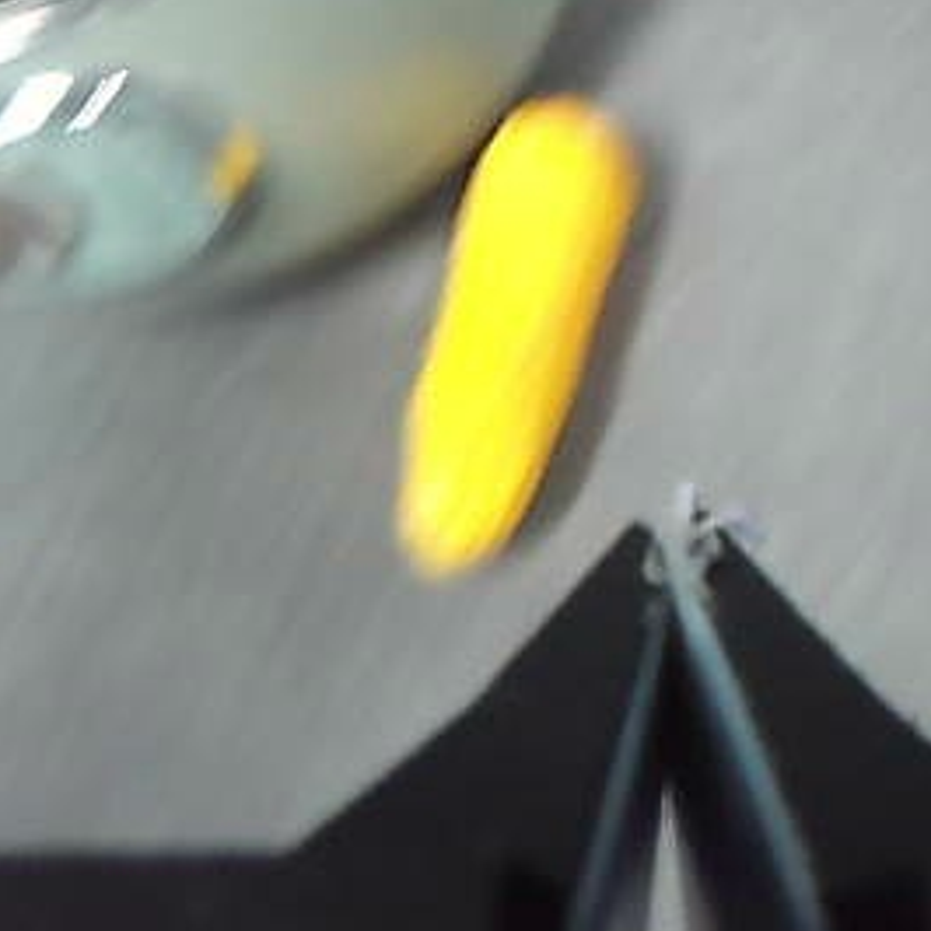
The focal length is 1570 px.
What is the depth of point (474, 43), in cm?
44.0
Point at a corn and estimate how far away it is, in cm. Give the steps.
Location: (547, 204)
Edge pixels: (438, 317), (581, 364)
Span in pixels = √((581 - 438)² + (364 - 317)²) = 151 px
Real span ≈ 4.0 cm
Distance = focal length · real span / span in pixels = 1570 · 4.0 / 151 = 41.6 cm
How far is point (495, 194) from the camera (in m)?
0.428
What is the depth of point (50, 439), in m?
0.472
